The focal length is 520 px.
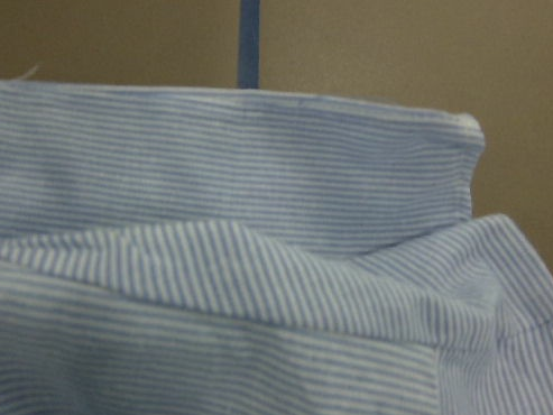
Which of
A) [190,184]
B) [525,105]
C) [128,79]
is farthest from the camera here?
[525,105]

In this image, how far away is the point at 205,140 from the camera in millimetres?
216

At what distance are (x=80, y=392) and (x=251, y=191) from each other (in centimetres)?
9.6

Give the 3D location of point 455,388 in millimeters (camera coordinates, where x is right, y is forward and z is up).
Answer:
(64, 189, -64)

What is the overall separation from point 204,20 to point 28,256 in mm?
143

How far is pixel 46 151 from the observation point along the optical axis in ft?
0.658

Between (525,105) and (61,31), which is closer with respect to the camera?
(61,31)

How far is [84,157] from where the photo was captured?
20.2 centimetres

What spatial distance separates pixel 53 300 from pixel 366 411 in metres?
0.108

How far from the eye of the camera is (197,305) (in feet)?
0.566

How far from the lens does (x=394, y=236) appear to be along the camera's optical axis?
0.220m

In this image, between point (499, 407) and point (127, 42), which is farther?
point (127, 42)

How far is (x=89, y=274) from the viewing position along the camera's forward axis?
171 millimetres

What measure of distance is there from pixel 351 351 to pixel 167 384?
62mm

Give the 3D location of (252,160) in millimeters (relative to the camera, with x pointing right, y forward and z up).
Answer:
(-10, 216, 19)

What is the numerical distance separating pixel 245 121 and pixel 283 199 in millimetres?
38

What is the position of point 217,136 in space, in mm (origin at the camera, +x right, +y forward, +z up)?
(-25, 218, 30)

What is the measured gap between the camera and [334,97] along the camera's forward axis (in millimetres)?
231

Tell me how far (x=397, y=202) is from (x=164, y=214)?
97 mm

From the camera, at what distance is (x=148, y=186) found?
0.202m

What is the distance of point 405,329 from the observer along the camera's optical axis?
0.188m

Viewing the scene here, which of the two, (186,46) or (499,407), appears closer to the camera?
(499,407)

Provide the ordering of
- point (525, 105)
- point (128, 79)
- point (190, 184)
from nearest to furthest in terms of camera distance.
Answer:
point (190, 184) < point (128, 79) < point (525, 105)
